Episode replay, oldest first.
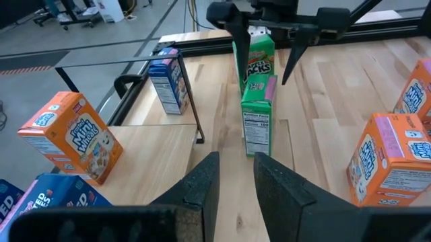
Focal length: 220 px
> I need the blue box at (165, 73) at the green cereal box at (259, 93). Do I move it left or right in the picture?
Right
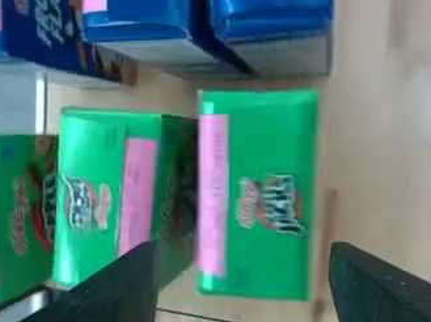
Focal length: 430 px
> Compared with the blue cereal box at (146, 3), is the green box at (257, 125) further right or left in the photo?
Right
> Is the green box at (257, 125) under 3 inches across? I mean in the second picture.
Yes
